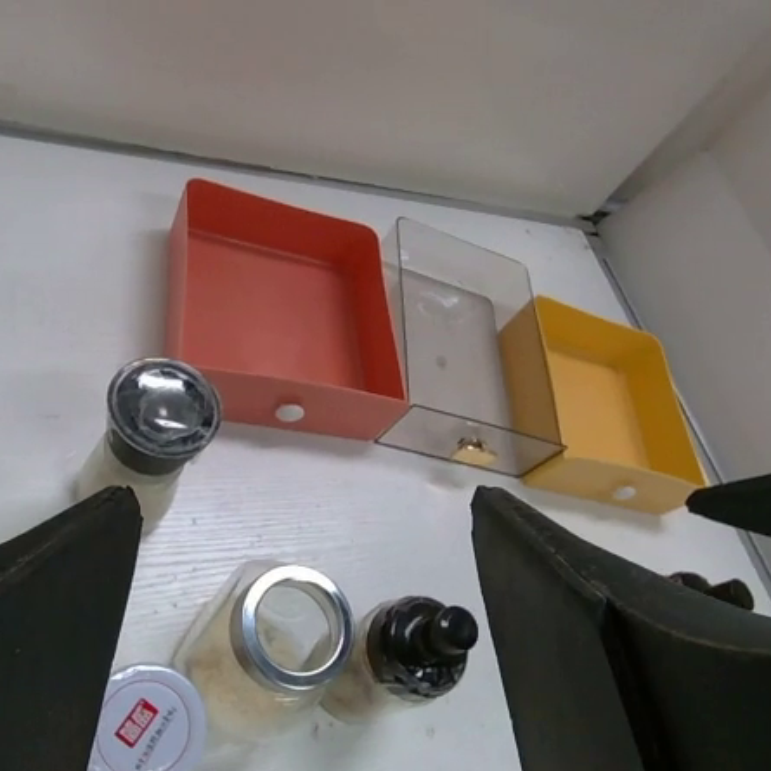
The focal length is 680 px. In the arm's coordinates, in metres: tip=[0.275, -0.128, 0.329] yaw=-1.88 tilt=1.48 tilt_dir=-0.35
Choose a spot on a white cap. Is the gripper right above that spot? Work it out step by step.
White cap: at (149, 737)
Where the gripper would land: (94, 726)
Offset right in the image ≈ 0.015 m
Offset up in the image ≈ -0.017 m
Image right, in the arm's axes = (cos(yaw), sin(yaw)) = (cos(-1.88), sin(-1.88)) = (-0.304, -0.953)
Image up, in the arm's axes = (-sin(yaw), cos(yaw)) = (0.953, -0.304)
Move = offset right × image right + offset up × image up = 0.015 × (-0.304, -0.953) + (-0.017) × (0.953, -0.304) = (-0.021, -0.009) m
Goal = tip + move = (0.275, -0.128) + (-0.021, -0.009) = (0.254, -0.137) m
Distance to move = √((-0.021)² + (-0.009)²) = 0.023 m
Lined up (within 0.02 m)? 0.023 ≥ 0.02, so no
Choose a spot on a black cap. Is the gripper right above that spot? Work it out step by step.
Black cap: at (420, 636)
Where the gripper would land: (94, 726)
Offset right in the image ≈ 0.152 m
Offset up in the image ≈ 0.040 m
Image right, in the arm's axes = (cos(yaw), sin(yaw)) = (cos(-1.88), sin(-1.88)) = (-0.304, -0.953)
Image up, in the arm's axes = (-sin(yaw), cos(yaw)) = (0.953, -0.304)
Move = offset right × image right + offset up × image up = 0.152 × (-0.304, -0.953) + 0.040 × (0.953, -0.304) = (-0.008, -0.157) m
Goal = tip + move = (0.275, -0.128) + (-0.008, -0.157) = (0.267, -0.285) m
Distance to move = √((-0.008)² + (-0.157)²) = 0.157 m
Lined up (within 0.02 m)? 0.157 ≥ 0.02, so no
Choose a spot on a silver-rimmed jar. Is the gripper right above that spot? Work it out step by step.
Silver-rimmed jar: at (262, 650)
Where the gripper would land: (94, 726)
Offset right in the image ≈ 0.065 m
Offset up in the image ≈ 0.026 m
Image right, in the arm's axes = (cos(yaw), sin(yaw)) = (cos(-1.88), sin(-1.88)) = (-0.304, -0.953)
Image up, in the arm's axes = (-sin(yaw), cos(yaw)) = (0.953, -0.304)
Move = offset right × image right + offset up × image up = 0.065 × (-0.304, -0.953) + 0.026 × (0.953, -0.304) = (0.005, -0.070) m
Goal = tip + move = (0.275, -0.128) + (0.005, -0.070) = (0.280, -0.198) m
Distance to move = √(0.005² + (-0.070)²) = 0.070 m
Lined up (within 0.02 m)? 0.070 ≥ 0.02, so no
